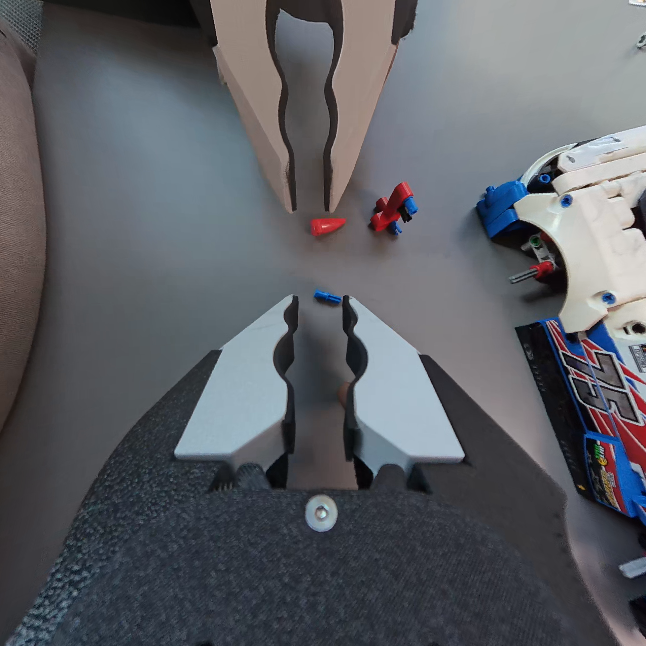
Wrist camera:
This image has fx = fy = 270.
Input: What's the distance to the point at (552, 1) from the camera position in mm? Number only.
Output: 196
Input: What's the distance to the point at (539, 211) from the camera position in mm? Number only.
Output: 133
Input: What's the distance to the point at (329, 294) from the camera position in mm? Number only.
Output: 156
Input: What's the distance to the point at (151, 166) from the camera position in mm? Number only.
Output: 169
Input: What's the distance to the point at (81, 286) from the camera position in mm? Number only.
Output: 157
Input: What's the distance to the point at (166, 405) from the camera position in mm? Number only.
Output: 74
Input: Find the distance between the point at (612, 521) and the camera. Measure in mm. Number only.
Output: 149
